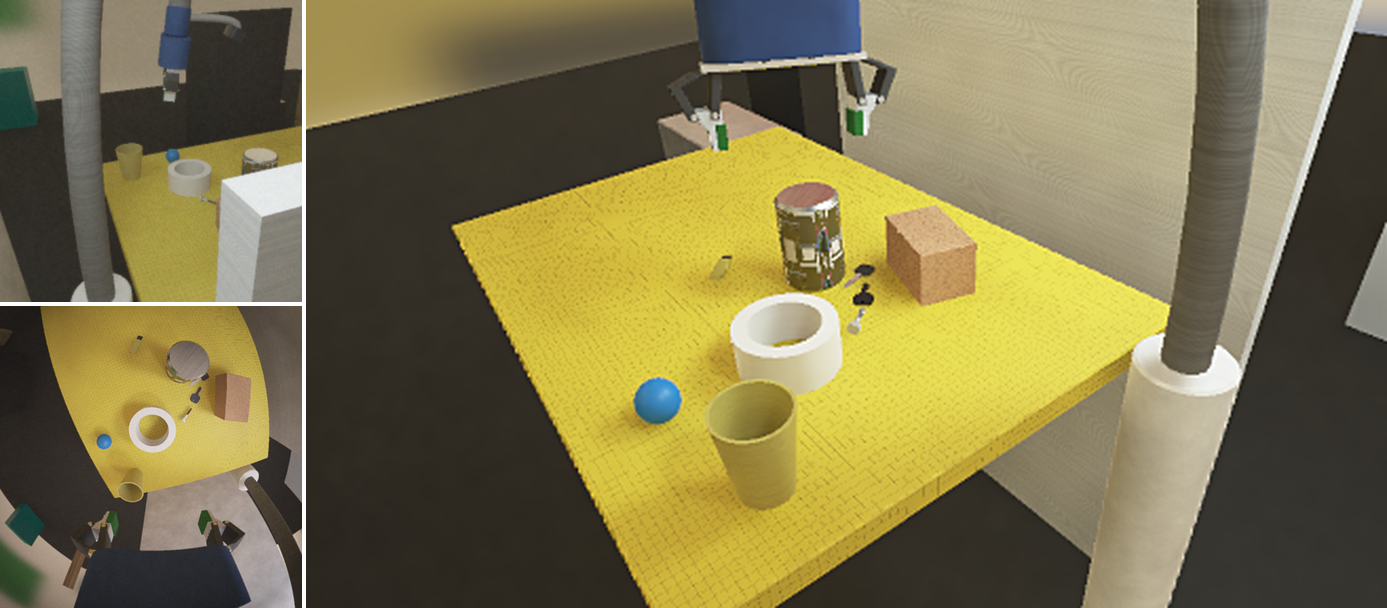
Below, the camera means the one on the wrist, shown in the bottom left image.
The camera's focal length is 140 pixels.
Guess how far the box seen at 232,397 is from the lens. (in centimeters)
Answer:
Roughly 23.3 centimeters.
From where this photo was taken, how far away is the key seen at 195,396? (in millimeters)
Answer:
Roughly 298 millimeters.
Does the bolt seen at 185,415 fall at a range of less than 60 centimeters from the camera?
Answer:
Yes.
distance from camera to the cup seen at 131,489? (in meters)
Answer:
Roughly 0.392 meters.
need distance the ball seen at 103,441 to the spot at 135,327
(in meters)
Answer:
Roughly 0.312 meters.
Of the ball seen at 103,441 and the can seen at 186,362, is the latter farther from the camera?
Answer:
No.
